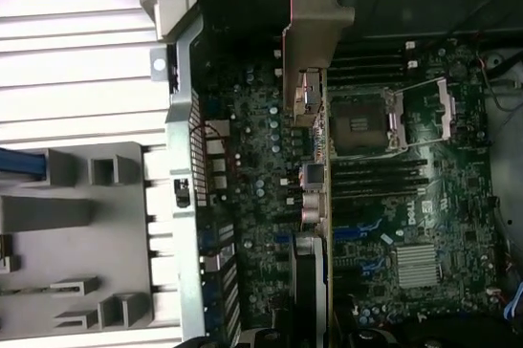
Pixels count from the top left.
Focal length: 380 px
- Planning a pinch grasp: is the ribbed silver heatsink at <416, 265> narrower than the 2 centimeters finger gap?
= No
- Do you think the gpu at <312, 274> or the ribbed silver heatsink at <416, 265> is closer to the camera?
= gpu
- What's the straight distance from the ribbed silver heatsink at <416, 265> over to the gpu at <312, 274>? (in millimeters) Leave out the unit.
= 293
